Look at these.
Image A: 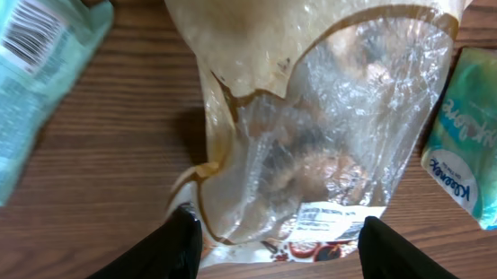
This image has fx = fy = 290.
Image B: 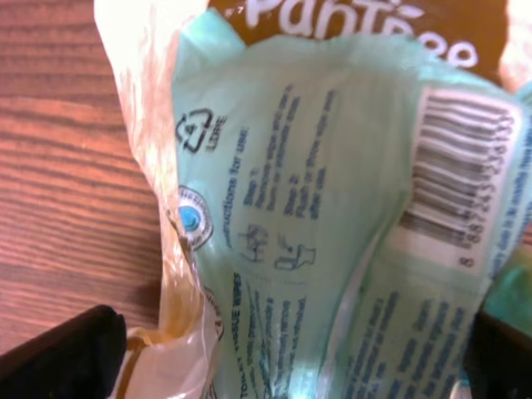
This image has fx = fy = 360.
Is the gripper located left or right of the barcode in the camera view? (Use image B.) left
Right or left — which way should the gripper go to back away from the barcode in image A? right
